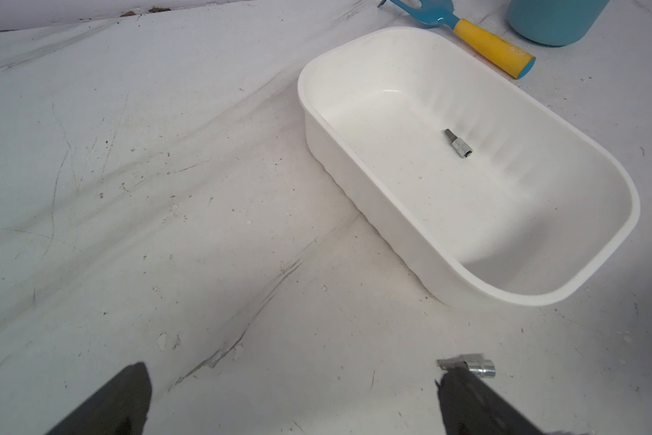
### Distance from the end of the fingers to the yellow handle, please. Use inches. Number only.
16.7

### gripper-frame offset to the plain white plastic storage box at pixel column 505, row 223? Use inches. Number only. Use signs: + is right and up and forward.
7.1, -1.6, 6.7

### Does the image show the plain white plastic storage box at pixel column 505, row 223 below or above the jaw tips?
above

